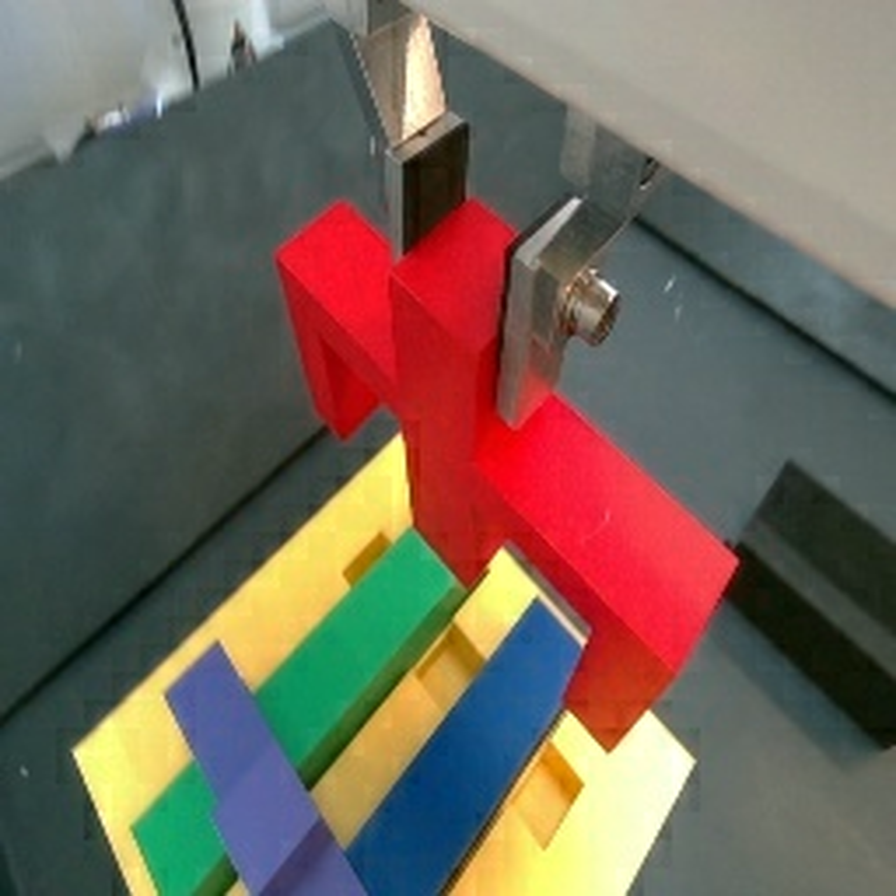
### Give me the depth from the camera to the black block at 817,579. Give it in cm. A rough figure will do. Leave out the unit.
38

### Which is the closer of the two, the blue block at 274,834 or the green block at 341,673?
blue block

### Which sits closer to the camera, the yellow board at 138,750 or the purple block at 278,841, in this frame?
purple block

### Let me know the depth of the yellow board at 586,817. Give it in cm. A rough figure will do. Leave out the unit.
27

